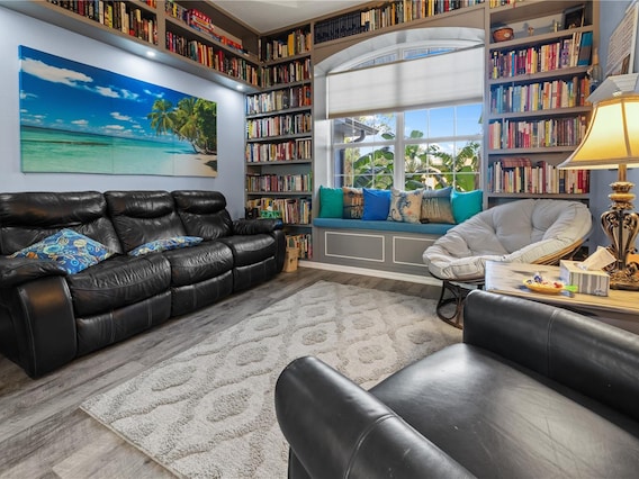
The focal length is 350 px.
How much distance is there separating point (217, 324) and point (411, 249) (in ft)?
6.98

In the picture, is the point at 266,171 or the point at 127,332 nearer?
the point at 127,332

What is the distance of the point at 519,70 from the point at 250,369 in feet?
11.1

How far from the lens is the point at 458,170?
3869 millimetres

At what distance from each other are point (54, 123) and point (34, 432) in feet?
7.70

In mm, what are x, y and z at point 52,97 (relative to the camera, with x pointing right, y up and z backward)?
(-2085, 1111, -2734)

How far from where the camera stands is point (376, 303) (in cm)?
300

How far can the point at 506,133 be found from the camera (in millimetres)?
3217

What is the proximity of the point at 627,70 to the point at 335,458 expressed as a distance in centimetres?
276

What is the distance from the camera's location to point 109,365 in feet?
6.43

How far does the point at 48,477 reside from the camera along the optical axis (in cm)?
119

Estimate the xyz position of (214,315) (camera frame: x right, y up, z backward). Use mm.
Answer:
(-825, -597, -2739)

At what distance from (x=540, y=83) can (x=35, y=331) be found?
4116 millimetres

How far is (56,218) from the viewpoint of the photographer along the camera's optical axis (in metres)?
2.57

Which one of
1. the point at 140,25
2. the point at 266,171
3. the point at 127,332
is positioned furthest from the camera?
the point at 266,171

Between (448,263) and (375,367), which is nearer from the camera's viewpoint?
(375,367)

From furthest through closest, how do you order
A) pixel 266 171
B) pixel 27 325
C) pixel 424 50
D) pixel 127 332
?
pixel 266 171 → pixel 424 50 → pixel 127 332 → pixel 27 325

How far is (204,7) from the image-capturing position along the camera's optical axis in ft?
12.3

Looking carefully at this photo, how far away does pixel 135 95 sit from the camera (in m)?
3.33

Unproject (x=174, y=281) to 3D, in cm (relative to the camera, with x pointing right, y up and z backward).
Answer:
(-106, -31, -256)

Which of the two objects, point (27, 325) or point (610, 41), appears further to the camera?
point (610, 41)

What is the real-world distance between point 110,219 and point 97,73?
1268 millimetres

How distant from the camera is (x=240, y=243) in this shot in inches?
128
